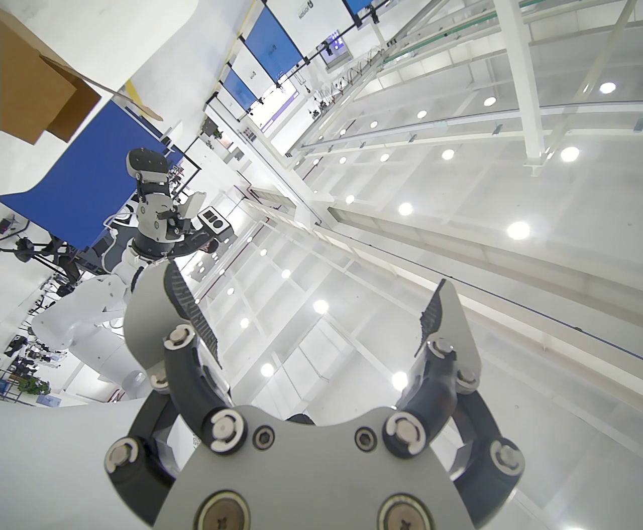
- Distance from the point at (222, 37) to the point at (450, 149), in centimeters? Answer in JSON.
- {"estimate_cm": 449.0}
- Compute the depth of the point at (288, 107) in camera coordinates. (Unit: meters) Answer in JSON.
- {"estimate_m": 7.142}
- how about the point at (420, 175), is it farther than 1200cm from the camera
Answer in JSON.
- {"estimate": false}
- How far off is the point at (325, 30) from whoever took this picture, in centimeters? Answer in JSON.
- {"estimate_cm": 323.6}
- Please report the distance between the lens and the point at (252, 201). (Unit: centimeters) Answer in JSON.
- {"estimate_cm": 854.8}
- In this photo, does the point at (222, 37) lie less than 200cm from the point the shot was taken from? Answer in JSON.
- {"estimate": false}
